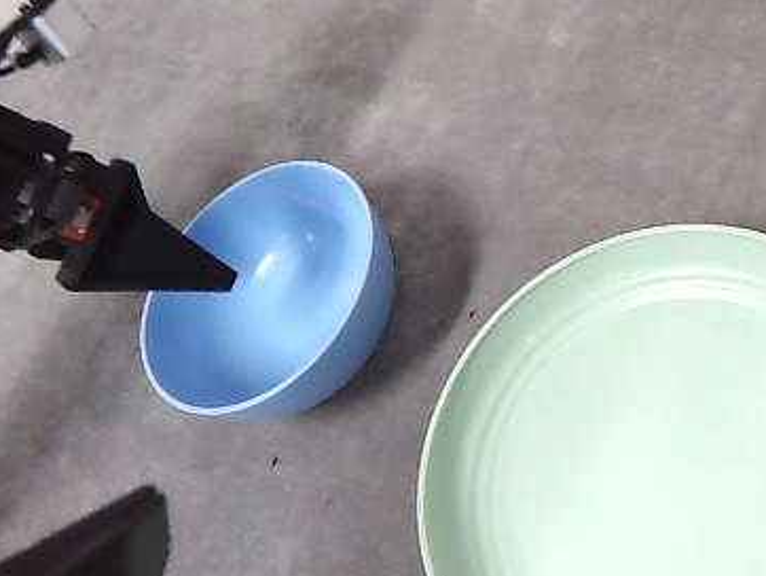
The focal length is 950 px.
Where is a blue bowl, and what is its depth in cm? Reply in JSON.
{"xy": [274, 346], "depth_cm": 49.2}
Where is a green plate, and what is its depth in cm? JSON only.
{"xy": [663, 437], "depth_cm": 37.9}
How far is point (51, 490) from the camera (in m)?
0.53
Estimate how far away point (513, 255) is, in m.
0.46
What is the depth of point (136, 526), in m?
0.11
